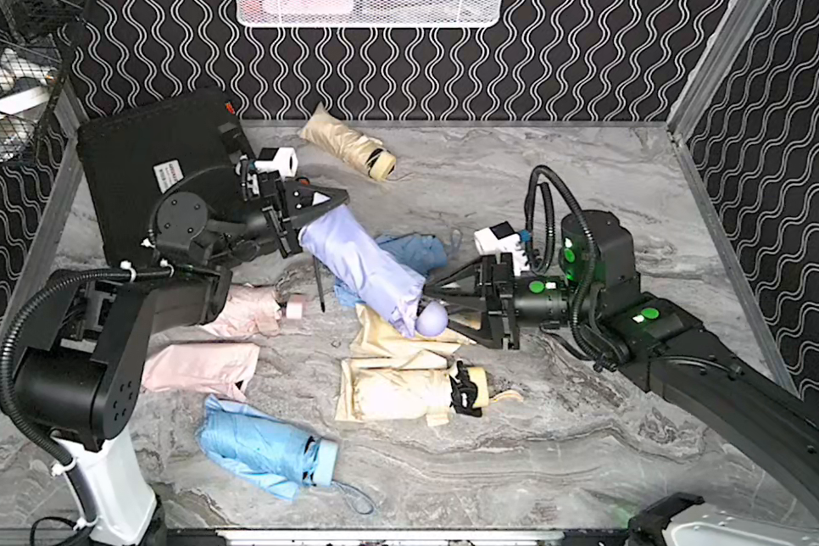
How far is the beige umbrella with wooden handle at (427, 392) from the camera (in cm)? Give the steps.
Edges: (337, 392), (517, 392)
Real size ≈ 25.1 cm
Size in the image = 517 − 337 = 180 px
Focal length ≈ 630 px
Depth = focal length × real size / size in the image = 630 × 25.1 / 180 = 87.8 cm
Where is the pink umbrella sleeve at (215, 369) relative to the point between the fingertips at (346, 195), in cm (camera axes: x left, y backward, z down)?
18.0, -8.5, 24.0
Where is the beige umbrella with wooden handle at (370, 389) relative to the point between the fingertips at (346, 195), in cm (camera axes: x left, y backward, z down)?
-3.3, -6.9, 26.3
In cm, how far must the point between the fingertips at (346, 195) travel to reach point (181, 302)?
24.1
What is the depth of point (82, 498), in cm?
56.7
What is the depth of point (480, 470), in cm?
83.8
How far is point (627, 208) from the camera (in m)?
1.10
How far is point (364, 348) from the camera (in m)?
0.93
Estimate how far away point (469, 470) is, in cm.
83.5
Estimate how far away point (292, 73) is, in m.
1.19
